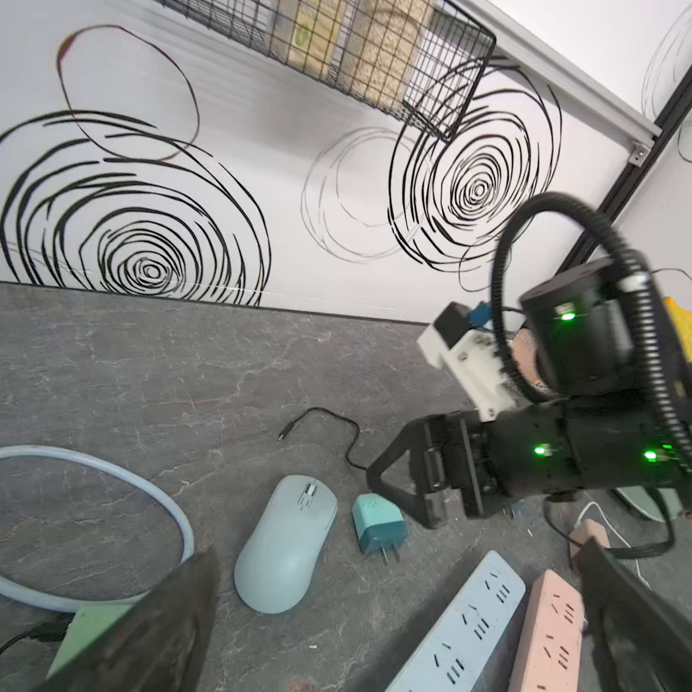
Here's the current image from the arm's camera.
gripper advance to level with the pale blue wireless mouse (centimetres) = 14
the pale blue wireless mouse lateral displacement from the jaws (centimetres) = 9 to the left
forward gap from the fingertips along the gripper's axis to the teal charger adapter (centimetres) = 19
the teal charger adapter left/right of gripper = left
